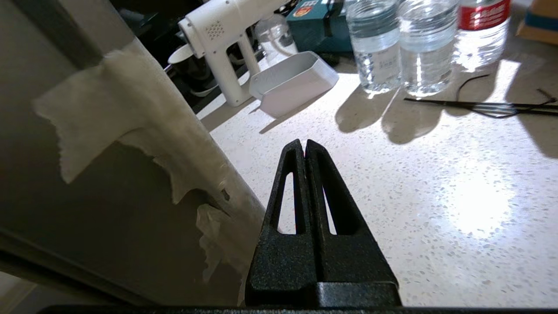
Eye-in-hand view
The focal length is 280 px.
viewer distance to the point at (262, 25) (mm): 635
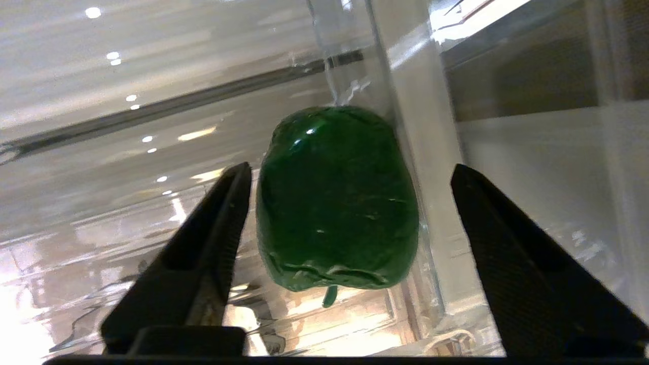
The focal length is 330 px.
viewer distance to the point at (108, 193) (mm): 249
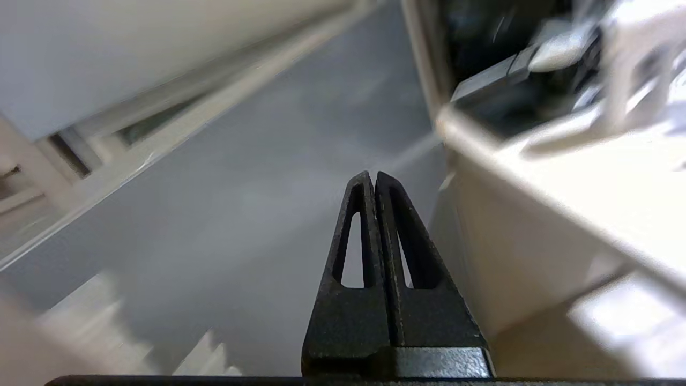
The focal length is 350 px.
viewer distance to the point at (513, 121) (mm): 753
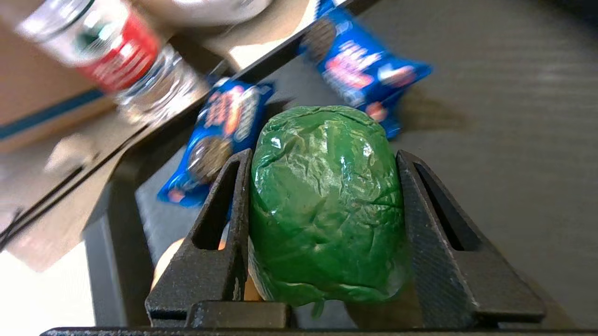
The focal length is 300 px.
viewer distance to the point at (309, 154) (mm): 99
